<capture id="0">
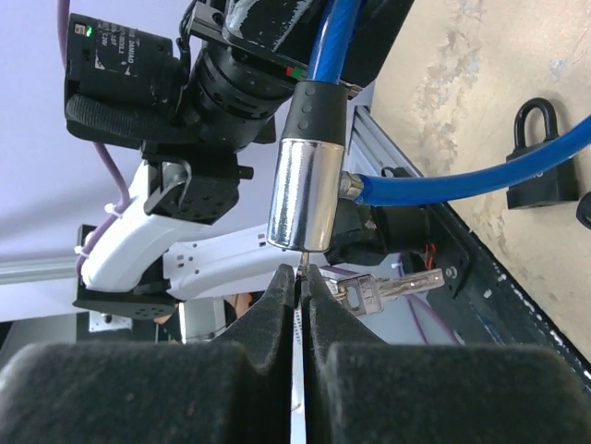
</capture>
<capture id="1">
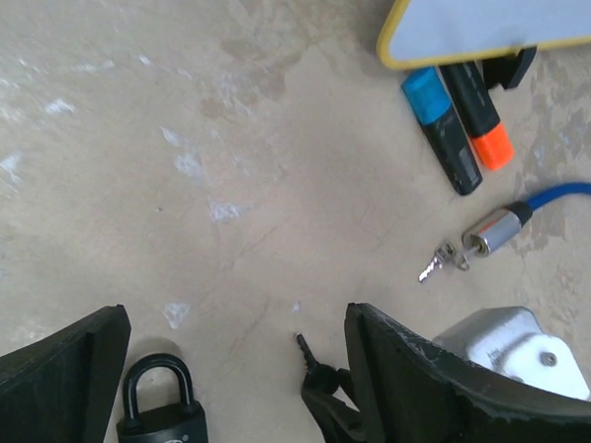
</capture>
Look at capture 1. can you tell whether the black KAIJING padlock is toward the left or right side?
Left
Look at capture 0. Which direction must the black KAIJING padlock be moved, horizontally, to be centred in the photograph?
Left
